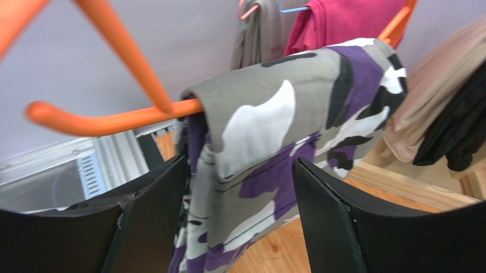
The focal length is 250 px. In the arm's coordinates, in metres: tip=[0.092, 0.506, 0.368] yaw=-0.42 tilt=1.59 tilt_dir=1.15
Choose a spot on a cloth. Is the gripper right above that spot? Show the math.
Cloth: pixel (304, 105)
Spot straight below the gripper: (238, 163)
Offset right in the image ≈ 0.039 m
Offset up in the image ≈ 0.028 m
Image right, in the arm's axes = (cos(yaw), sin(yaw)) = (cos(-0.42), sin(-0.42)) = (0.913, -0.408)
Image up, in the arm's axes = (-sin(yaw), cos(yaw)) = (0.408, 0.913)
Move = offset right × image right + offset up × image up = 0.039 × (0.913, -0.408) + 0.028 × (0.408, 0.913) = (0.047, 0.010) m
Goal = tip + move = (0.092, 0.506) + (0.047, 0.010) = (0.139, 0.516) m
Distance to move = √(0.047² + 0.010²) = 0.048 m
Lined up (within 0.02 m)? 0.048 ≥ 0.02, so no
